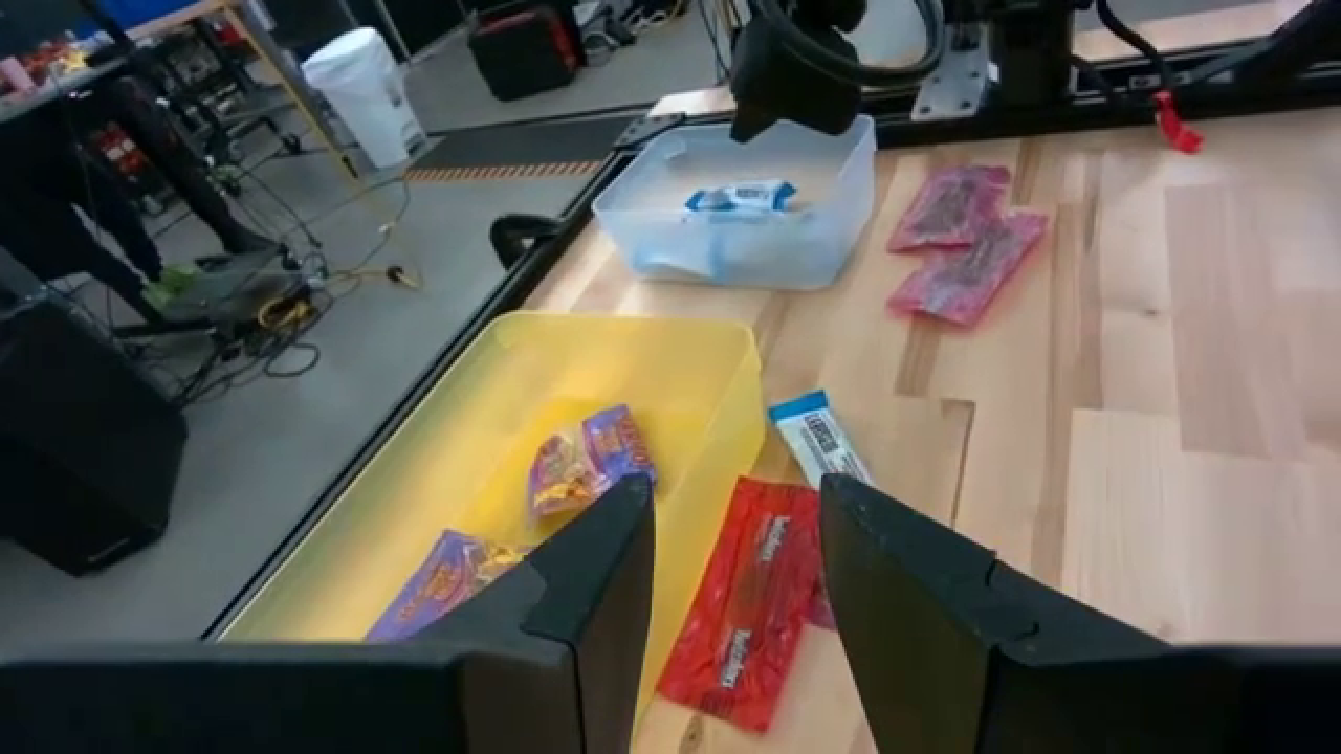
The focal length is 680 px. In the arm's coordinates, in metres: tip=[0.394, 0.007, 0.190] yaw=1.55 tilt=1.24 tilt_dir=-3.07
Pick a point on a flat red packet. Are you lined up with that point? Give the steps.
Flat red packet: pixel (749, 600)
Spot straight below the gripper: below the picture
Error right in the picture ≈ -0.027 m
Error up in the picture ≈ 0.097 m
Picture right, in the arm's axes = (cos(yaw), sin(yaw)) = (cos(1.55), sin(1.55)) = (0.021, 1.000)
Picture up, in the arm's axes = (-sin(yaw), cos(yaw)) = (-1.000, 0.021)
Move = error right · picture right + error up · picture up = -0.027 · (0.021, 1.000) + 0.097 · (-1.000, 0.021) = (-0.098, -0.025) m
New position = tip + move = (0.394, 0.007) + (-0.098, -0.025) = (0.296, -0.018) m
Distance to move = √((-0.098)² + (-0.025)²) = 0.101 m
Lined up (within 0.02 m)? 0.101 ≥ 0.02, so no
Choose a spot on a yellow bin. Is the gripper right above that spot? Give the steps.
Yellow bin: pixel (692, 367)
Spot straight below the gripper: below the picture
Error right in the picture ≈ -0.043 m
Error up in the picture ≈ 0.232 m
Picture right, in the arm's axes = (cos(yaw), sin(yaw)) = (cos(1.55), sin(1.55)) = (0.021, 1.000)
Picture up, in the arm's axes = (-sin(yaw), cos(yaw)) = (-1.000, 0.021)
Move = error right · picture right + error up · picture up = -0.043 · (0.021, 1.000) + 0.232 · (-1.000, 0.021) = (-0.233, -0.038) m
New position = tip + move = (0.394, 0.007) + (-0.233, -0.038) = (0.161, -0.031) m
Distance to move = √((-0.233)² + (-0.038)²) = 0.236 m
Lined up (within 0.02 m)? 0.236 ≥ 0.02, so no
